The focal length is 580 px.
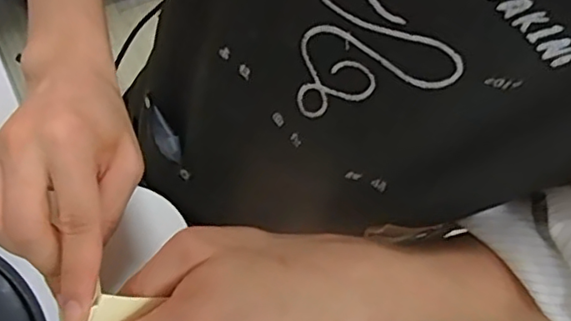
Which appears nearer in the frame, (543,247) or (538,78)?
(538,78)

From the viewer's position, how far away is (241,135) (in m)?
0.393

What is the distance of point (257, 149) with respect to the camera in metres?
0.390

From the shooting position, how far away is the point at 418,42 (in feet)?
0.918

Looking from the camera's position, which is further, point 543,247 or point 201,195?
point 201,195

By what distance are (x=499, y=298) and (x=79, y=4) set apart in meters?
0.310

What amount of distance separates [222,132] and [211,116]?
14 millimetres

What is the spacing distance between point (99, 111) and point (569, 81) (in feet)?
0.690

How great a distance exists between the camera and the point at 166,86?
45.0 cm

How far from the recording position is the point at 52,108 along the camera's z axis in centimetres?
27.5

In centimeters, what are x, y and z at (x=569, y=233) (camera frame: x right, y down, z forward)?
(15.1, 4.2, 35.5)

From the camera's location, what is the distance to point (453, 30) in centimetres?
26.8

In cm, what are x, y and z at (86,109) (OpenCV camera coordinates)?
(-10.3, -2.7, 28.8)

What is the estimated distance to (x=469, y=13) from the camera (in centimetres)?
26.1

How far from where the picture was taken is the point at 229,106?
1.280 ft

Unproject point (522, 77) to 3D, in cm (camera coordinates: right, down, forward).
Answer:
(9.4, -3.3, 27.3)

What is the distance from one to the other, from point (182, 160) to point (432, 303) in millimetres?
218

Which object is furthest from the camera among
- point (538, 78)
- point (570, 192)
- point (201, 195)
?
point (201, 195)

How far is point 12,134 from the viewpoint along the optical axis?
0.875ft

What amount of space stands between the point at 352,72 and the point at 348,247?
0.089m

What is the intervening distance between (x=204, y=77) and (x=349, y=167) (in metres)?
0.116

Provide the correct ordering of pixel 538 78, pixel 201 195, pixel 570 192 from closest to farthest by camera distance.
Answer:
pixel 538 78
pixel 570 192
pixel 201 195
